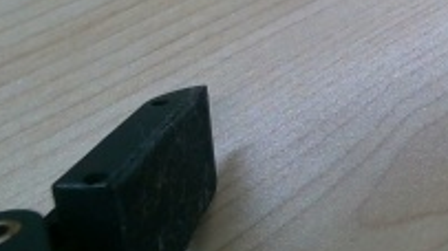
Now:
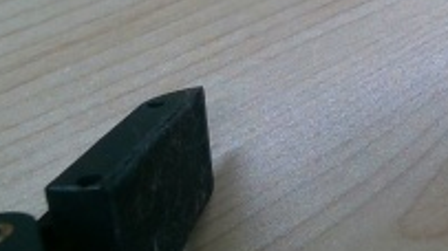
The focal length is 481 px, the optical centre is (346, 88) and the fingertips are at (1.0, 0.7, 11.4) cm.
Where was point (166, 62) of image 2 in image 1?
[121, 68]
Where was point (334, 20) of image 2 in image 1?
[287, 18]
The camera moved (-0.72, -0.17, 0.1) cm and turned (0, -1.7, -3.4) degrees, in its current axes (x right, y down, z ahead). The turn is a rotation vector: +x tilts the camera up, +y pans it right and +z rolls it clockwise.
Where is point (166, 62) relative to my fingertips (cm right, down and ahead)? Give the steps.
Same point in image 1: (121, 68)
Lens distortion: small
Without the rotation = (121, 68) rotated by (0, 1.7, 3.4) degrees = (140, 56)
Parallax in x = 140 − 166 = -26 px
Pixels from centre = 140 − 346 = -206 px
Depth = (focal length × move right − pixels from centre × move ahead) ÷ parallax = (481 × (-0.72) − (-206) × 0.1) ÷ (-26) = (-346.32 − (-20.6)) ÷ (-26) = -325.72 ÷ (-26) = 12.5 cm
Right of the camera = (x − centre x) × depth ÷ focal length = (166 − 346) × 12.5 ÷ 481 = -4.7 cm
Down from the camera = (y − centre y) × depth ÷ focal length = (62 − 88) × 12.5 ÷ 481 = -0.7 cm
Offset = (right, down, depth) − fingertips = (-4.7, -0.7, 12.5) − (1.0, 0.7, 11.4) = (-5.7, -1.4, 1.1) cm
If I closed now, would that point be between the fingertips? no
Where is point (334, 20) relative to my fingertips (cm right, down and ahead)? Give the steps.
Same point in image 1: (287, 18)
Lens distortion: small
Without the rotation = (287, 18) rotated by (0, 1.7, 3.4) degrees = (306, 15)
Parallax in x = 306 − 334 = -28 px
Pixels from centre = 306 − 346 = -40 px
Depth = (focal length × move right − pixels from centre × move ahead) ÷ parallax = (481 × (-0.72) − (-40) × 0.1) ÷ (-28) = (-346.32 − (-4)) ÷ (-28) = -342.32 ÷ (-28) = 12.2 cm
Right of the camera = (x − centre x) × depth ÷ focal length = (334 − 346) × 12.2 ÷ 481 = -0.3 cm
Down from the camera = (y − centre y) × depth ÷ focal length = (20 − 88) × 12.2 ÷ 481 = -1.7 cm
Offset = (right, down, depth) − fingertips = (-0.3, -1.7, 12.2) − (1.0, 0.7, 11.4) = (-1.3, -2.4, 0.8) cm
If I closed now, would that point be between the fingertips? no
